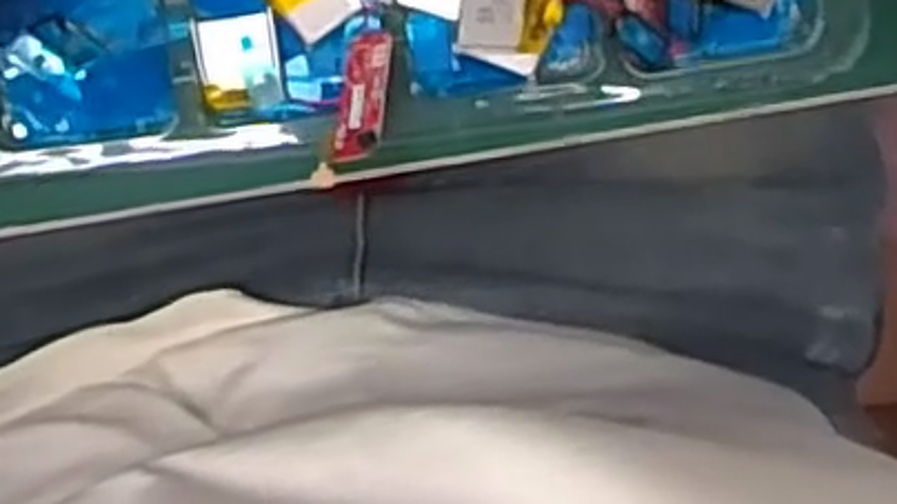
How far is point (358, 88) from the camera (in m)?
0.289
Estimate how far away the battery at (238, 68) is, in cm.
30.0
